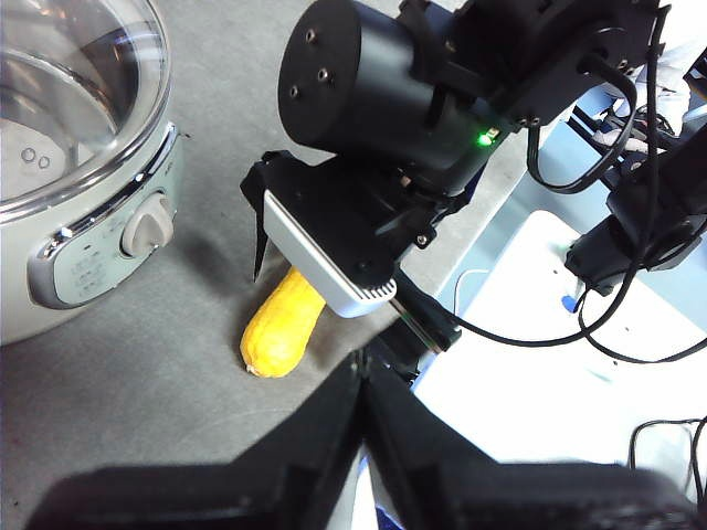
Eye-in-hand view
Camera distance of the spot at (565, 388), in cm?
44.9 centimeters
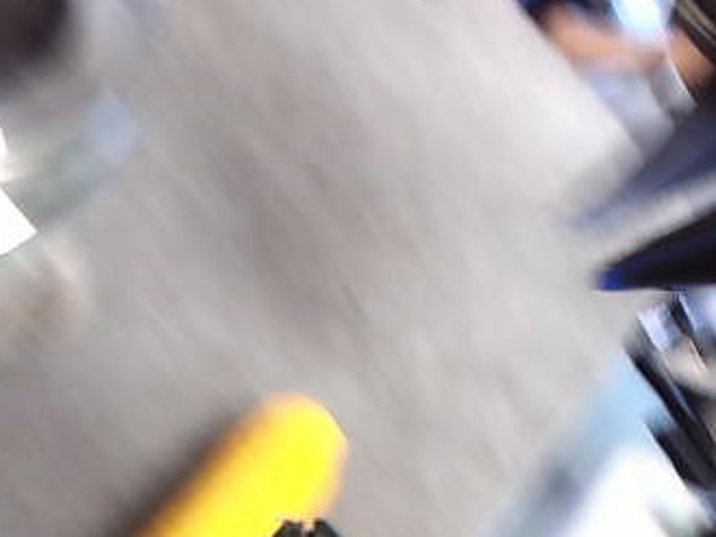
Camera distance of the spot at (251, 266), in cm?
45.3 centimeters
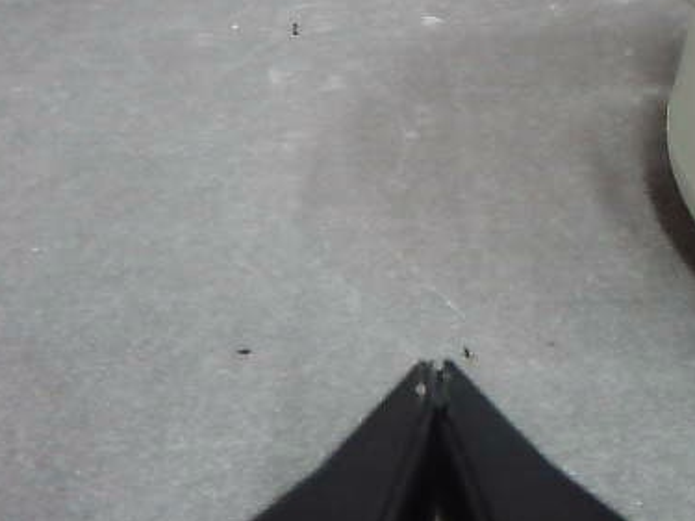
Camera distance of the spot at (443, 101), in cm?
40.1 centimeters
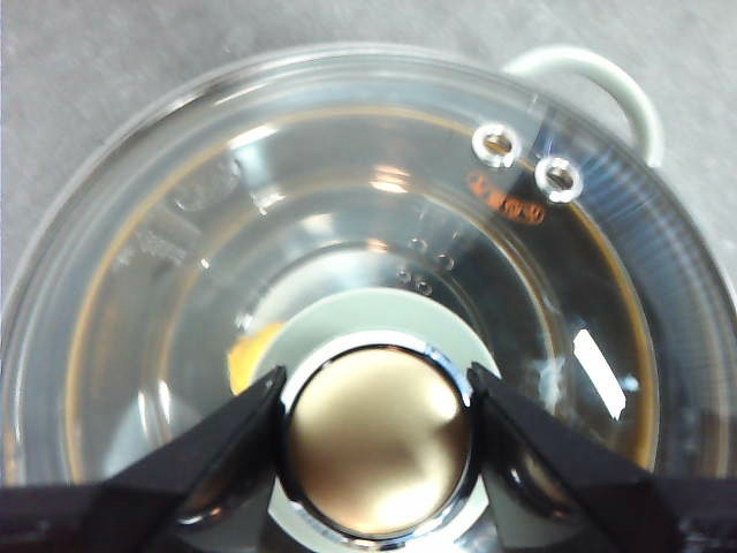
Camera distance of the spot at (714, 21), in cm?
34.3 centimeters
